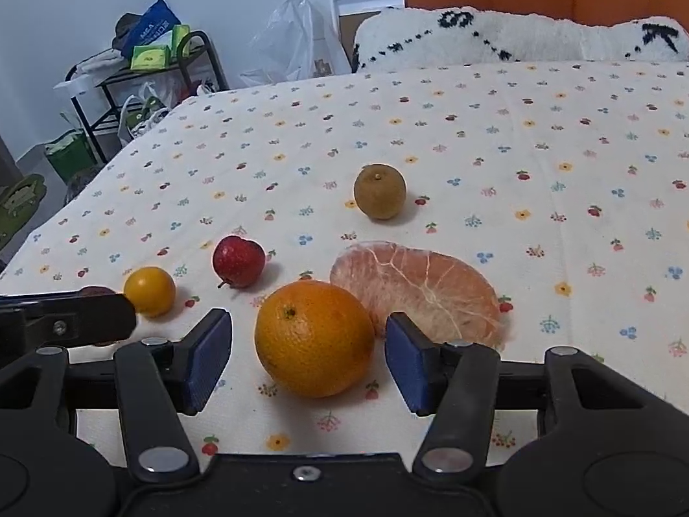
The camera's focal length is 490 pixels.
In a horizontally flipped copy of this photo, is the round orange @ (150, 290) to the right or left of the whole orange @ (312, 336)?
right
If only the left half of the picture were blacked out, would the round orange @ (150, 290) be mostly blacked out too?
yes
